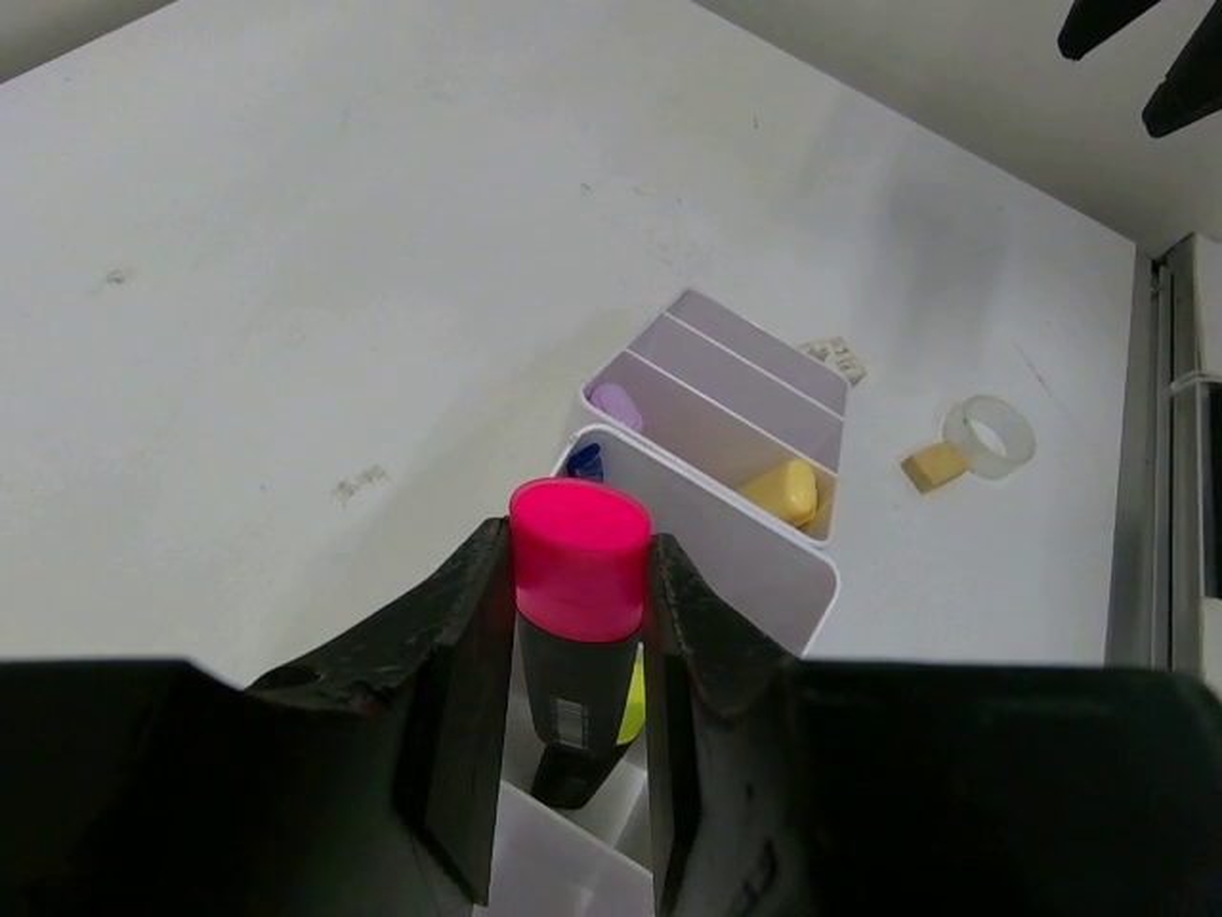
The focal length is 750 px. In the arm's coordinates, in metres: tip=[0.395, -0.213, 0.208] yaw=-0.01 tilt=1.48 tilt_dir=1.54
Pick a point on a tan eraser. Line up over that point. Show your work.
Tan eraser: at (936, 467)
Going straight down, the gripper lands at: (580, 548)
Error right in the image ≈ 0.240 m
Error up in the image ≈ 0.173 m
Image right, in the arm's axes = (cos(yaw), sin(yaw)) = (cos(-0.01), sin(-0.01)) = (1.000, -0.010)
Image up, in the arm's axes = (-sin(yaw), cos(yaw)) = (0.010, 1.000)
Move = error right * image right + error up * image up = 0.240 * (1.000, -0.010) + 0.173 * (0.010, 1.000) = (0.242, 0.171) m
Goal = tip + move = (0.395, -0.213) + (0.242, 0.171) = (0.637, -0.042) m
Distance to move = sqrt(0.242^2 + 0.171^2) = 0.296 m
Lined up to begin with (within 0.02 m)? 0.296 >= 0.02, so no
